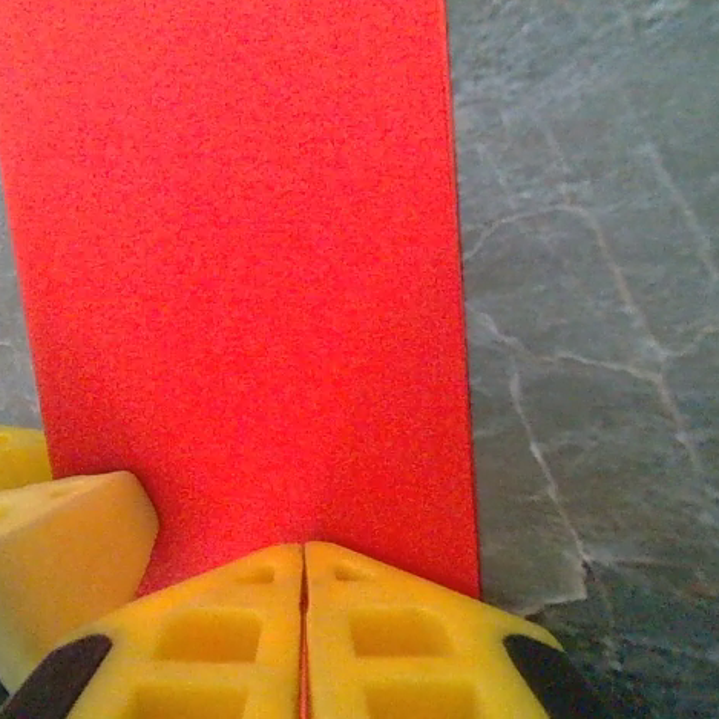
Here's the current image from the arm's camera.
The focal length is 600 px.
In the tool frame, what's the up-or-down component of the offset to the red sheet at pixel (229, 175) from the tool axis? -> In the gripper's frame, the red sheet at pixel (229, 175) sits relative to its pointing line, up or down, at 5.7 cm up.
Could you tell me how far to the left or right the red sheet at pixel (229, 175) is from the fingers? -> The lateral move that lines the hand up with the red sheet at pixel (229, 175) is 1.1 cm left.
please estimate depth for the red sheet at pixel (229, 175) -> The scene depth at the red sheet at pixel (229, 175) is 8.7 cm.
